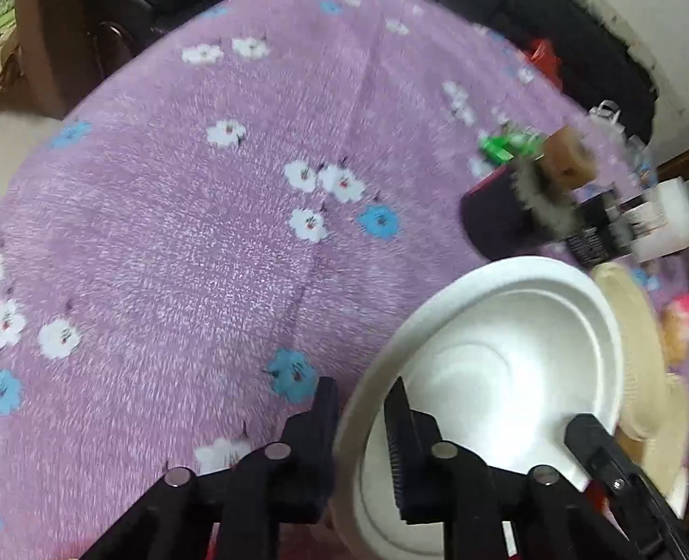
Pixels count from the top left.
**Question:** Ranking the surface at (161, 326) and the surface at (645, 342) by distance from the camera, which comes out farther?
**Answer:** surface at (645, 342)

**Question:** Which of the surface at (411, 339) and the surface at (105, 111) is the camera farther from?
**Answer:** surface at (105, 111)

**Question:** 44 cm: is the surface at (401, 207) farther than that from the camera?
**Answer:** no

